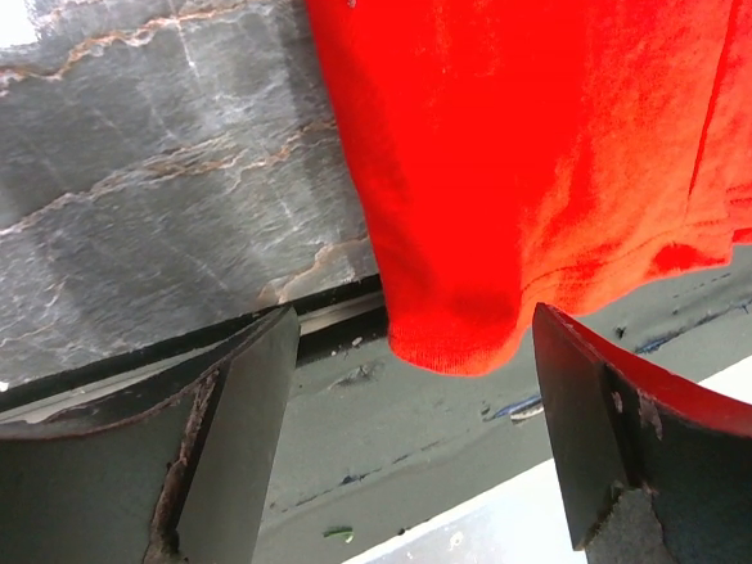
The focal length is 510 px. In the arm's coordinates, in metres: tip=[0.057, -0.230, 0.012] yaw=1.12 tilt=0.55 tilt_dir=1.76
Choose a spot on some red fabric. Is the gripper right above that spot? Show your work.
Red fabric: pixel (570, 121)
Spot straight below the gripper: (412, 320)
Gap right in the picture ≈ 0.049 m
Gap up in the picture ≈ 0.053 m
Picture right, in the arm's axes = (cos(yaw), sin(yaw)) = (cos(1.12), sin(1.12)) = (0.436, 0.900)
Picture up, in the arm's axes = (-sin(yaw), cos(yaw)) = (-0.900, 0.436)
Move = gap right × picture right + gap up × picture up = 0.049 × (0.436, 0.900) + 0.053 × (-0.900, 0.436) = (-0.026, 0.067) m
New position = tip + move = (0.057, -0.230) + (-0.026, 0.067) = (0.031, -0.163) m
Distance to move = √((-0.026)² + 0.067²) = 0.072 m
Lined up (within 0.02 m)? 0.072 ≥ 0.02, so no
